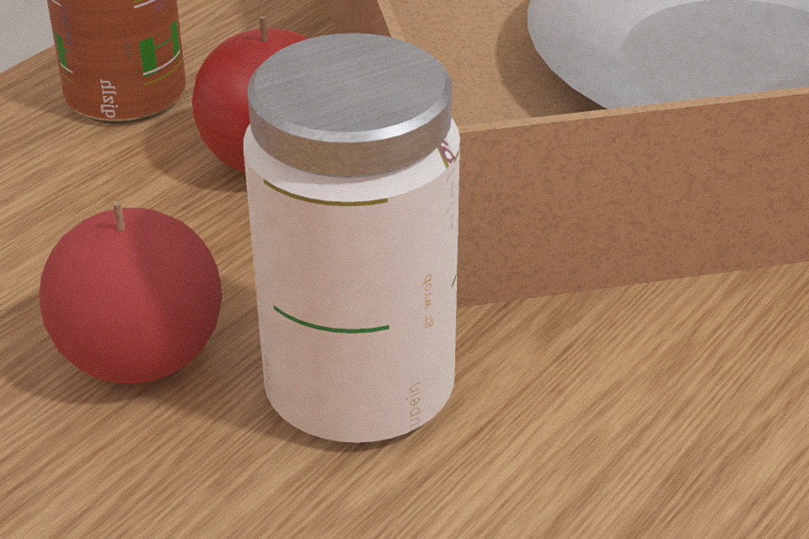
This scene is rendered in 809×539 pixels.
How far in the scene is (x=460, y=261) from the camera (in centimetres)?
51.2

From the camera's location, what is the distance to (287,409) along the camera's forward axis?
46.7 cm

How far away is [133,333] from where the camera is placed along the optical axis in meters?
0.46

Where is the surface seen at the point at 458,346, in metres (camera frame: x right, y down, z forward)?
(0.019, 0.027, 0.509)

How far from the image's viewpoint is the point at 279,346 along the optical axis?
45.2cm

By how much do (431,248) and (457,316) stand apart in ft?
0.32

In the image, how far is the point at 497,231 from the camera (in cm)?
50.7

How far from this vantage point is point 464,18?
688 millimetres

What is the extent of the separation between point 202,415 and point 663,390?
155 mm

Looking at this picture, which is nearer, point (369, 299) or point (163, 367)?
point (369, 299)

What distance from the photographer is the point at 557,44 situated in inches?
24.92

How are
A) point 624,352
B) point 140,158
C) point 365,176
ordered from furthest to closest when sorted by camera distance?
point 140,158, point 624,352, point 365,176

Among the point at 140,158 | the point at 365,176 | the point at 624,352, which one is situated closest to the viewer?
the point at 365,176

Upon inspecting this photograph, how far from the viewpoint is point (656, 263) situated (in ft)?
1.74

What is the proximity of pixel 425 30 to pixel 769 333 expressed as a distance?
0.799 feet

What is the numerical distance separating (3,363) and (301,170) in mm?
157

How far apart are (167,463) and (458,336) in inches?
4.44

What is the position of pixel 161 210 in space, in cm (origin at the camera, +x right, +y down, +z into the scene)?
(-9.6, -2.3, 57.3)

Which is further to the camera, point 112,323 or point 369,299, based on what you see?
point 112,323

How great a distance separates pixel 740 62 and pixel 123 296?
1.048 feet

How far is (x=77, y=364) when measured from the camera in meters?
0.47

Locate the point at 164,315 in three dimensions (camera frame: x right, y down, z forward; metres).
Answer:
(-0.076, 0.015, 0.463)
